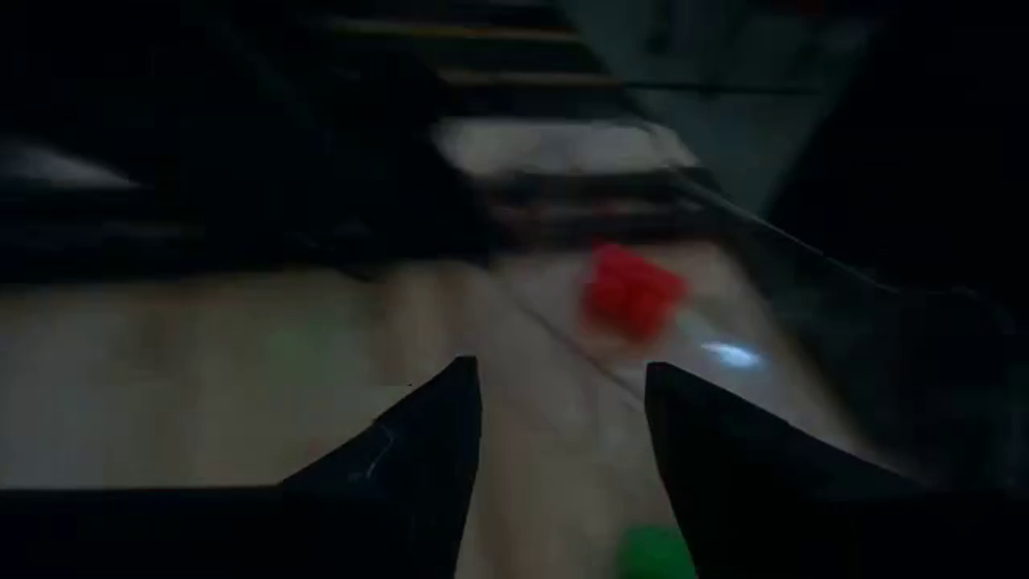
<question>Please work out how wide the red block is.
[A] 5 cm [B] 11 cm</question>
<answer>A</answer>
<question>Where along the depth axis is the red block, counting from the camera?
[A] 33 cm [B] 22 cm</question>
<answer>A</answer>
